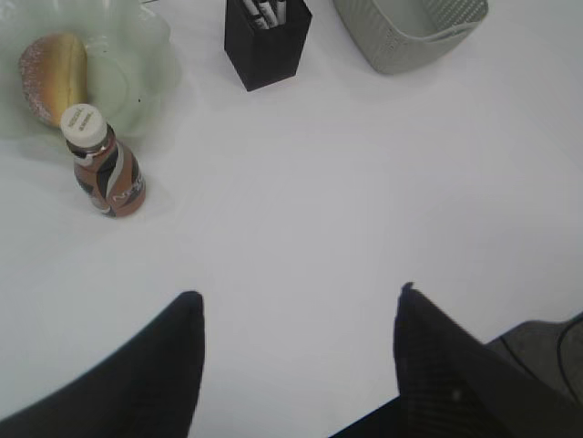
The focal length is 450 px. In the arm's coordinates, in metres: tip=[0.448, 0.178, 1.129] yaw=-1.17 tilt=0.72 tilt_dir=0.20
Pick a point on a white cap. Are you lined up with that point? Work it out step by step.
White cap: pixel (84, 125)
Spot straight below the gripper: (231, 351)
Offset right in the picture ≈ -0.128 m
Offset up in the picture ≈ 0.160 m
Picture right, in the arm's axes = (cos(yaw), sin(yaw)) = (cos(-1.17), sin(-1.17)) = (0.390, -0.921)
Picture up, in the arm's axes = (-sin(yaw), cos(yaw)) = (0.921, 0.390)
Move = offset right * picture right + offset up * picture up = -0.128 * (0.390, -0.921) + 0.160 * (0.921, 0.390) = (0.097, 0.180) m
New position = tip + move = (0.448, 0.178) + (0.097, 0.180) = (0.545, 0.358) m
Distance to move = sqrt(0.097^2 + 0.180^2) = 0.204 m
Lined up (within 0.02 m)? 0.204 >= 0.02, so no
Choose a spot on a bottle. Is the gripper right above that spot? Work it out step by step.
Bottle: pixel (107, 173)
Spot straight below the gripper: (231, 351)
Offset right in the picture ≈ -0.122 m
Offset up in the picture ≈ 0.146 m
Picture right, in the arm's axes = (cos(yaw), sin(yaw)) = (cos(-1.17), sin(-1.17)) = (0.390, -0.921)
Picture up, in the arm's axes = (-sin(yaw), cos(yaw)) = (0.921, 0.390)
Move = offset right * picture right + offset up * picture up = -0.122 * (0.390, -0.921) + 0.146 * (0.921, 0.390) = (0.087, 0.169) m
New position = tip + move = (0.448, 0.178) + (0.087, 0.169) = (0.535, 0.347) m
Distance to move = sqrt(0.087^2 + 0.169^2) = 0.190 m
Lined up (within 0.02 m)? 0.190 >= 0.02, so no
